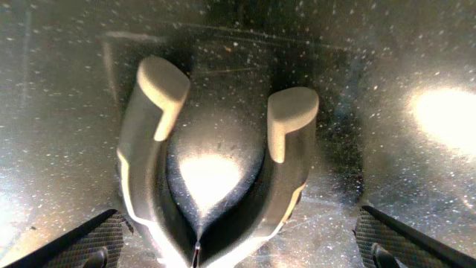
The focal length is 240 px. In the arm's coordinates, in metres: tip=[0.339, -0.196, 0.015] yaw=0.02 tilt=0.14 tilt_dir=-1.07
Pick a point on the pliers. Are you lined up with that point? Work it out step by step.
Pliers: pixel (250, 223)
Spot straight below the gripper: (233, 223)
Gap right in the picture: about 0.006 m
Gap up in the picture: about 0.007 m
Picture right, in the arm's axes = (cos(yaw), sin(yaw)) = (cos(0.02), sin(0.02)) = (1.000, 0.020)
Picture up, in the arm's axes = (-sin(yaw), cos(yaw)) = (-0.020, 1.000)
Move = gap right * picture right + gap up * picture up = 0.006 * (1.000, 0.020) + 0.007 * (-0.020, 1.000) = (0.006, 0.007) m
Target = tip + move = (0.339, -0.196) + (0.006, 0.007) = (0.345, -0.189) m
Distance to move = sqrt(0.006^2 + 0.007^2) = 0.009 m
Lined up (within 0.02 m)? 0.009 < 0.02, so yes
